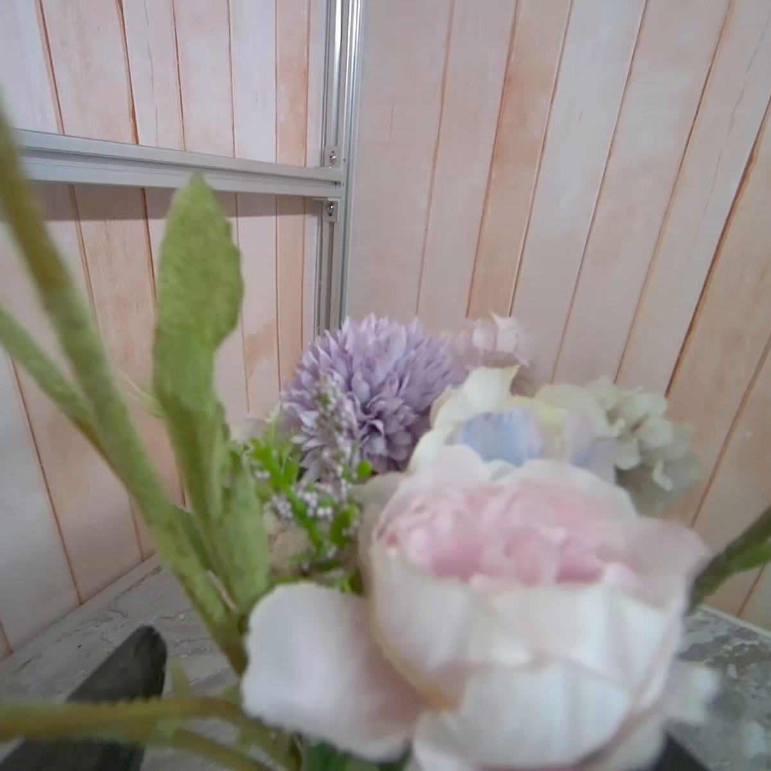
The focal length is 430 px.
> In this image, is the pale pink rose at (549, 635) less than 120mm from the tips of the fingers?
yes
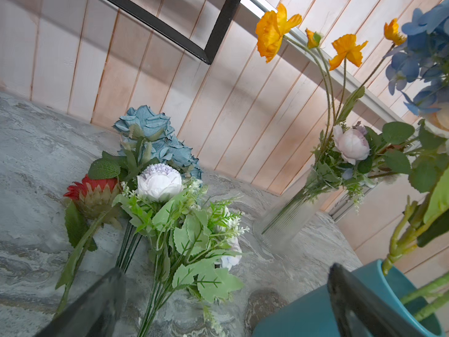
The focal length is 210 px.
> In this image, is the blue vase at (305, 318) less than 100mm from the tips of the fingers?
no
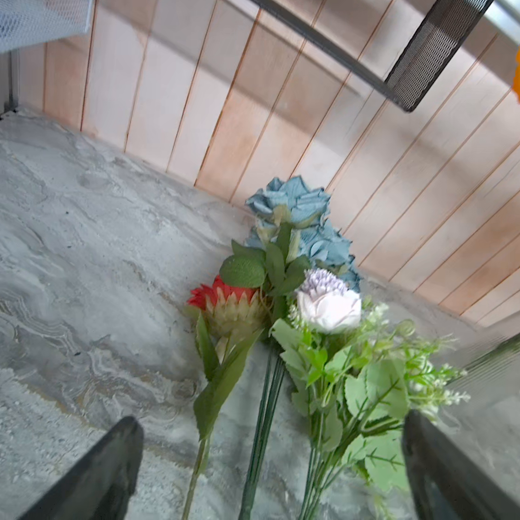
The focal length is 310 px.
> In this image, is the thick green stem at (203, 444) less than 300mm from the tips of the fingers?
yes
